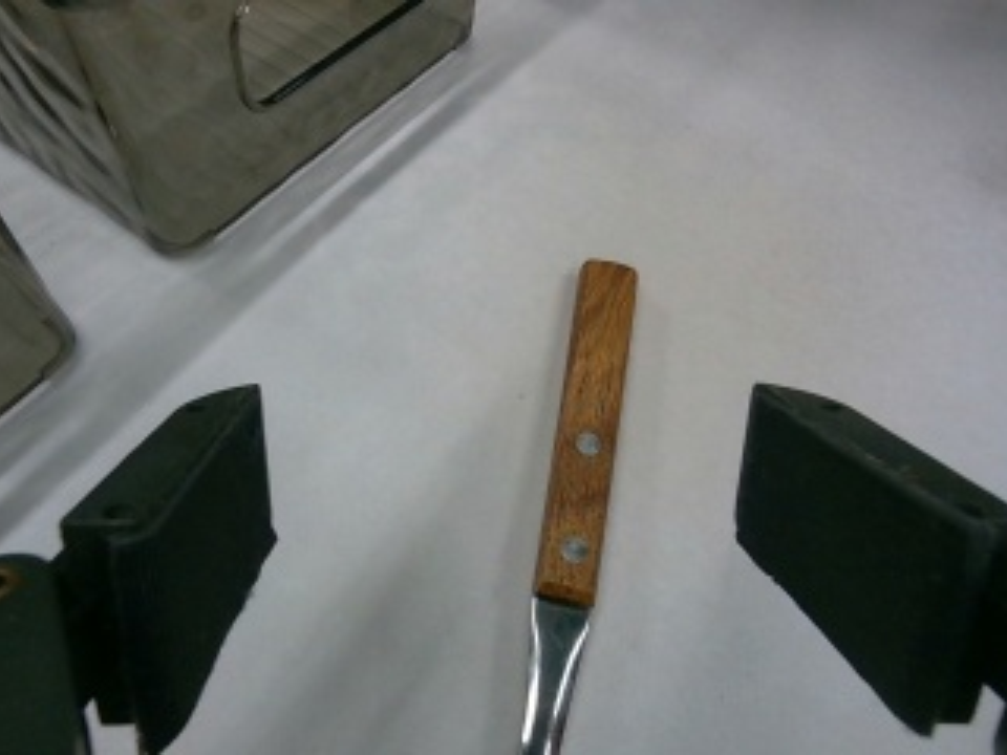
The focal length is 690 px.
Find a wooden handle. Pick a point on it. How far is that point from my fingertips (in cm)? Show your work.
Where the fingertips would meet: at (507, 423), depth ≈ 11.4 cm
Wooden handle: at (605, 294), depth ≈ 18.8 cm
Forward = object depth − fingertip depth = 18.8 − 11.4 = 7.4 cm
Right of the fingertips ≈ 3.3 cm
Down from the fingertips ≈ -3.1 cm
Straight-line distance = √(forward² + right² + down²) = √(7.4² + 3.3² + (-3.1)²) = 8.7 cm
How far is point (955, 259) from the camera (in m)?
0.22
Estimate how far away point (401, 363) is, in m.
0.18
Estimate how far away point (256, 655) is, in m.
0.14
